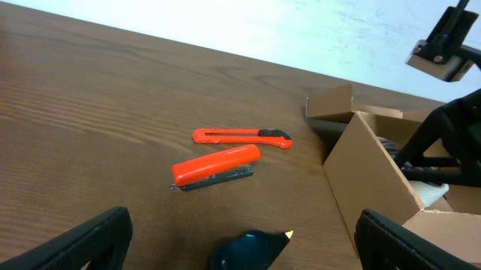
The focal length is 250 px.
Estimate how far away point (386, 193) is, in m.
0.231
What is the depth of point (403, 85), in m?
0.628
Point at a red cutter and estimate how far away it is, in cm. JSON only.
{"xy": [273, 137], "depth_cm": 36.2}
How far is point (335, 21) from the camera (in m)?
0.537
